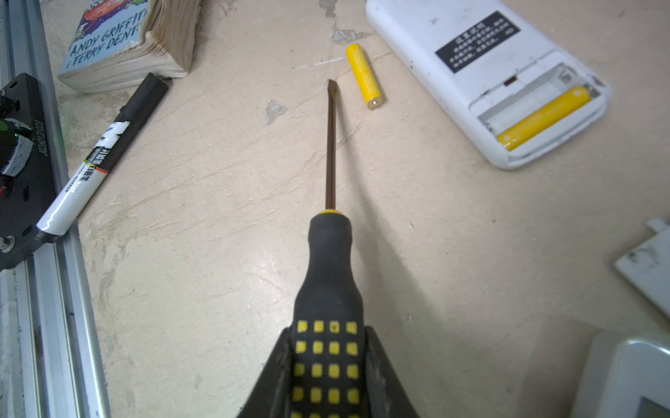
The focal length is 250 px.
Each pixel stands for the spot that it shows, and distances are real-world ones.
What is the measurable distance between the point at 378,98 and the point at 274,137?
0.071m

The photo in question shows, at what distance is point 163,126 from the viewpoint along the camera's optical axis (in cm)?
19.3

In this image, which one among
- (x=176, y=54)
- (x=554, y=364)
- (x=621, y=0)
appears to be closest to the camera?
(x=554, y=364)

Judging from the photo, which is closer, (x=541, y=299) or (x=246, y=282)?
(x=541, y=299)

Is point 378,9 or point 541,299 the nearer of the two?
point 541,299

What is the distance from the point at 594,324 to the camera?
0.107 metres

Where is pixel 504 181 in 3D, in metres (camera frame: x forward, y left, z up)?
(0.126, -0.084, 0.013)

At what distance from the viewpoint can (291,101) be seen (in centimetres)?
16.9

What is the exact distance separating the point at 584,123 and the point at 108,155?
0.967 ft

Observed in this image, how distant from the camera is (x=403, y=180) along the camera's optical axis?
13.8 cm

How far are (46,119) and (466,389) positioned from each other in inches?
15.75

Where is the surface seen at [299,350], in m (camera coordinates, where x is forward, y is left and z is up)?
(0.074, 0.011, -0.039)

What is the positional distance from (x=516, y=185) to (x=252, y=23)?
0.713ft

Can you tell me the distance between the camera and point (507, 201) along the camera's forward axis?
124 millimetres

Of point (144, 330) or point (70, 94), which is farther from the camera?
point (70, 94)

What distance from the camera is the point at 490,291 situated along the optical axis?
11.7 centimetres

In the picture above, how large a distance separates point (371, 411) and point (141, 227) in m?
0.188

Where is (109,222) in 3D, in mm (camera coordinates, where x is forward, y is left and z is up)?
(182, 171, -9)

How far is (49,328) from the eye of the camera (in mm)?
172

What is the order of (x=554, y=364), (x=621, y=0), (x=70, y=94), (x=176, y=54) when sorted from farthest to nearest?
(x=70, y=94) > (x=176, y=54) > (x=621, y=0) > (x=554, y=364)

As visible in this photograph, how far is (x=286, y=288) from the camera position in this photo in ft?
0.456

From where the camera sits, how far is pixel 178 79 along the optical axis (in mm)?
203

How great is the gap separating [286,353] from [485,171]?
122 mm
